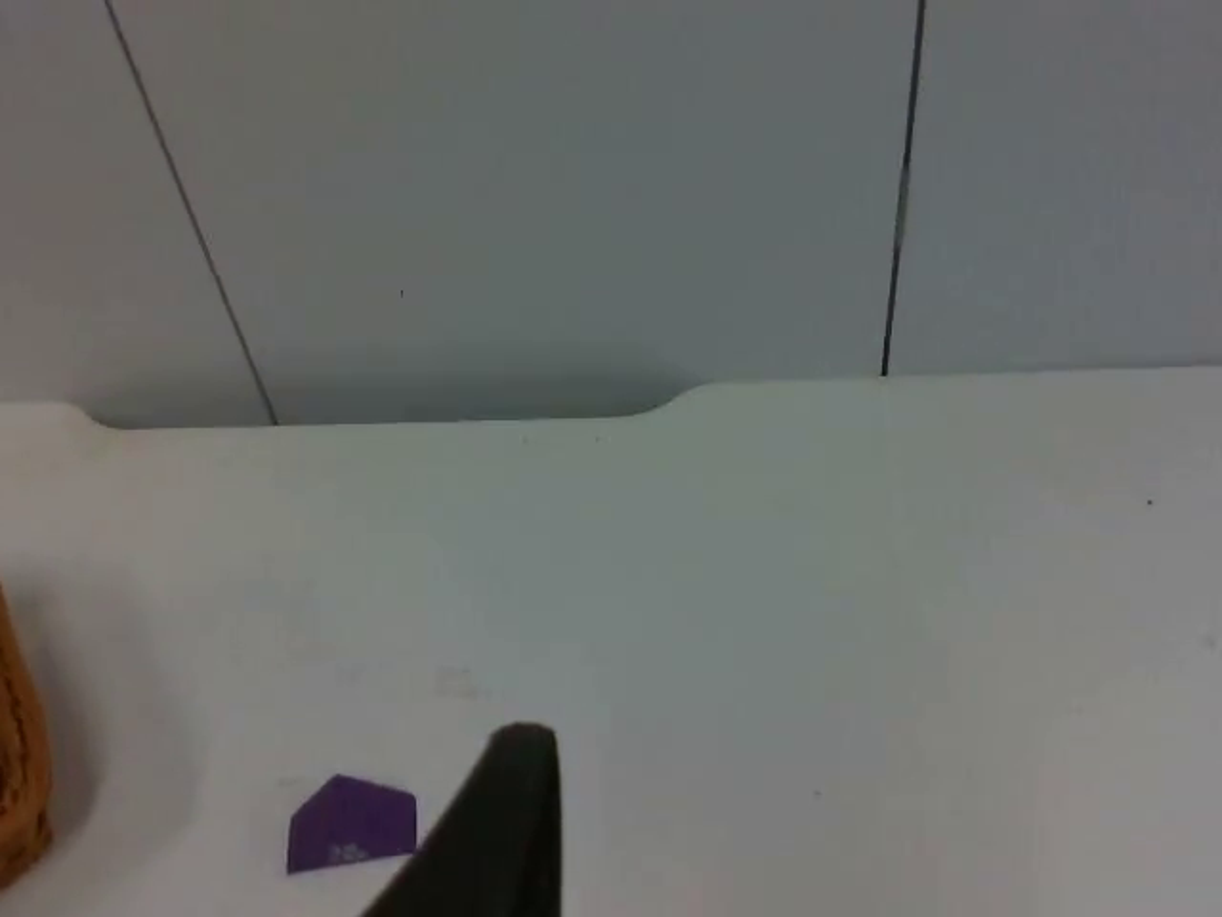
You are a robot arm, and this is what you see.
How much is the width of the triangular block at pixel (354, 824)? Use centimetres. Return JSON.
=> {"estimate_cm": 6}
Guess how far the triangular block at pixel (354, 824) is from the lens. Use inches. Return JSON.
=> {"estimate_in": 21}
